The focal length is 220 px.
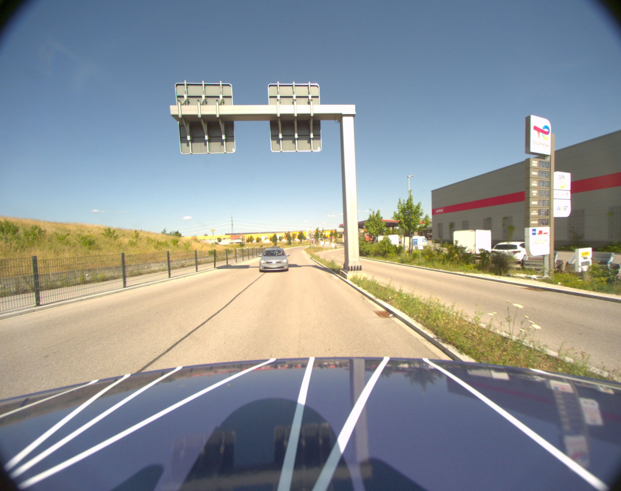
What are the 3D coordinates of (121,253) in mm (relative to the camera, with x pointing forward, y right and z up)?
(20814, -17662, -722)

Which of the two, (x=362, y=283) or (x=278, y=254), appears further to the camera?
(x=278, y=254)

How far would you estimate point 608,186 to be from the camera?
16594 millimetres

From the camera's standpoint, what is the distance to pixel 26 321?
538cm

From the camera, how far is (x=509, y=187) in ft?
78.7

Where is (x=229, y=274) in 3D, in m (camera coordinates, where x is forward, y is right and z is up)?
(13.41, -4.84, -1.77)

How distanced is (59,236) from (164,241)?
12.4 m

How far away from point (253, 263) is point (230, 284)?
468 inches

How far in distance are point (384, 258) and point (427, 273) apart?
29.4ft

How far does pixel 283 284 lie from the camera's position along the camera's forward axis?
31.7 ft

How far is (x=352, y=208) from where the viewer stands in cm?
948

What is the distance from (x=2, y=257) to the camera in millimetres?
12601

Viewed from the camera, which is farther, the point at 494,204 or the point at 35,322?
the point at 494,204

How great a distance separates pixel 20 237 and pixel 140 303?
55.7 feet

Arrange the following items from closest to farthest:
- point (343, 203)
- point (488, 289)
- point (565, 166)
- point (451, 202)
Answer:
point (488, 289), point (343, 203), point (565, 166), point (451, 202)

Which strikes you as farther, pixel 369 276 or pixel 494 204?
pixel 494 204

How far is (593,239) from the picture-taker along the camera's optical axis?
57.5 feet

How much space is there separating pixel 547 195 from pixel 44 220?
129 ft

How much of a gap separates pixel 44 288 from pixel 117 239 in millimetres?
17089

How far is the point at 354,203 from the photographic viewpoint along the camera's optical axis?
373 inches

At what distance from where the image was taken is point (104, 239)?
21.8 m

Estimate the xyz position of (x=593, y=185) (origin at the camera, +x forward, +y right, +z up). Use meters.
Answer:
(17.41, 22.64, 4.79)

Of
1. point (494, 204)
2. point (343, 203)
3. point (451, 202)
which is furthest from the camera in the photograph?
point (451, 202)
